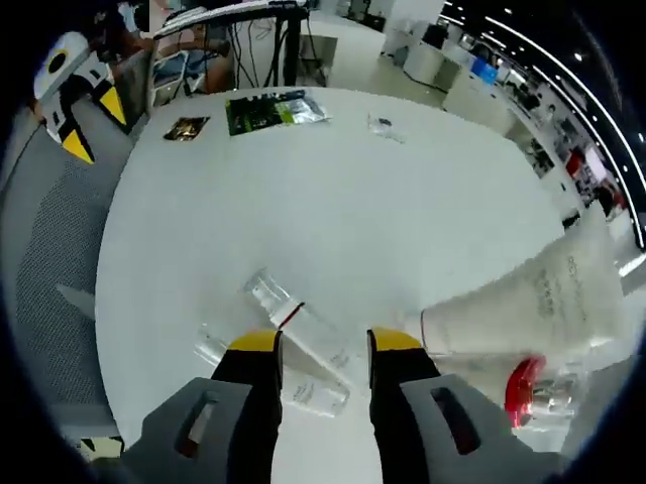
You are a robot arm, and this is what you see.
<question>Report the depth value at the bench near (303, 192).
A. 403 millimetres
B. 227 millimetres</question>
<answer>B</answer>
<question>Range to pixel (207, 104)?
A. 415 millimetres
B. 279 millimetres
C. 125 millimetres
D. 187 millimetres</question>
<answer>B</answer>
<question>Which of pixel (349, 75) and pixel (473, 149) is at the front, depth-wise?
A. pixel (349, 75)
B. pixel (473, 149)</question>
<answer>B</answer>
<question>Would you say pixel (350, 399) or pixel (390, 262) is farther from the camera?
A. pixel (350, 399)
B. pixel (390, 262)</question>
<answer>B</answer>
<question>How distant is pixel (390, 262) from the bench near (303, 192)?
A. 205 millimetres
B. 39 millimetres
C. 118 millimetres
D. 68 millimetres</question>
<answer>C</answer>
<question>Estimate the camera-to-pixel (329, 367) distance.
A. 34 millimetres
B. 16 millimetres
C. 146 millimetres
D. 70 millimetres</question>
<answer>C</answer>
